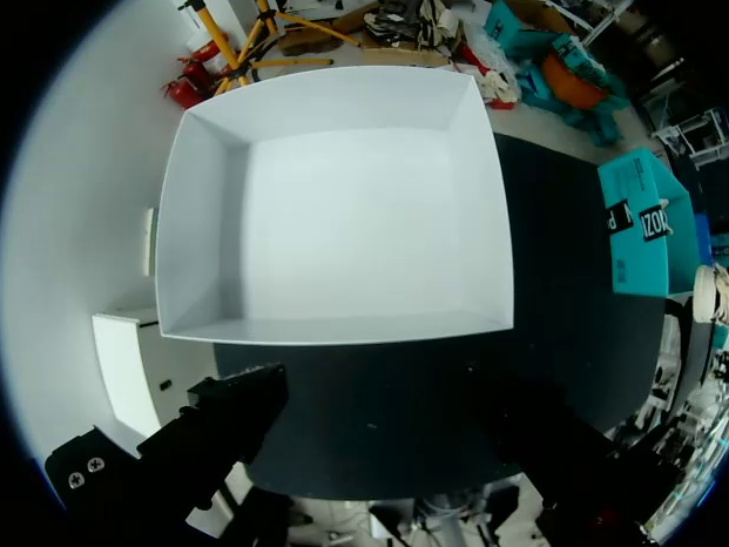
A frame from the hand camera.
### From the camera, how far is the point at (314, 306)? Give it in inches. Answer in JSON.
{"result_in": 13.7}

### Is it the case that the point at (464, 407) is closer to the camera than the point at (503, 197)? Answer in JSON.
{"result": false}

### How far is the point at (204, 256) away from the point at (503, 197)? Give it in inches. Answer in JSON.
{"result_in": 15.4}

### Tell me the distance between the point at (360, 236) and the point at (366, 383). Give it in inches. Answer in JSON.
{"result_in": 8.4}

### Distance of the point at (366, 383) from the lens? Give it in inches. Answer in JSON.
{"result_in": 13.4}

